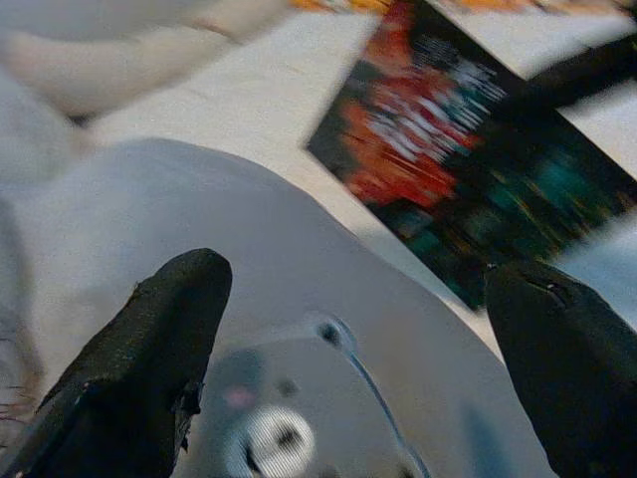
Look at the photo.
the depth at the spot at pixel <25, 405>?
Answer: 8.0 in
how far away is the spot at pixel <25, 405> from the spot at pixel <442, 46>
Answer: 12.3 in
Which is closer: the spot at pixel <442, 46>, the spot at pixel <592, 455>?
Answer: The spot at pixel <592, 455>
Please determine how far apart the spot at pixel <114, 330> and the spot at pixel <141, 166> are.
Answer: 9.9 in
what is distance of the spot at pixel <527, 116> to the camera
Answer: 9.8 in
